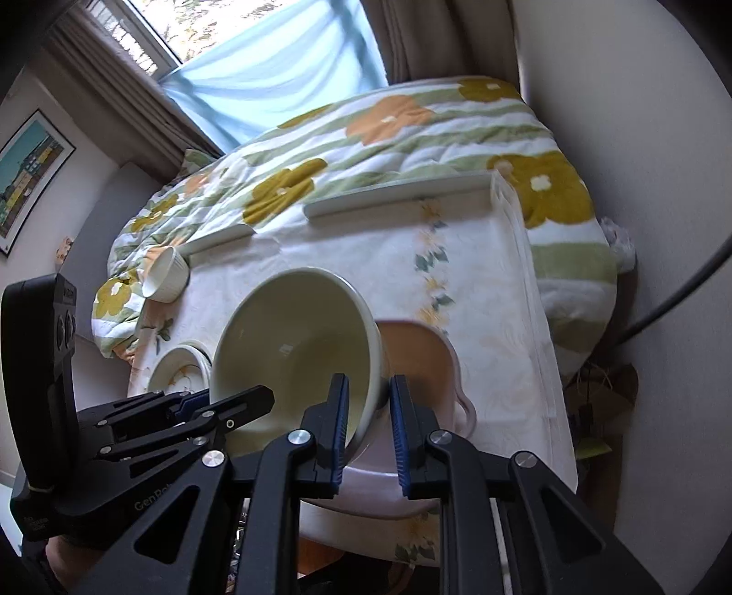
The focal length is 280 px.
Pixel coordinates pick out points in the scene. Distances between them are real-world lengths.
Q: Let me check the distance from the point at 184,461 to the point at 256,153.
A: Roughly 117.2 cm.
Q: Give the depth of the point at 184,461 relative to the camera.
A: Roughly 8.0 cm.
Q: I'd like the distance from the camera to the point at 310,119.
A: Roughly 91.4 cm.
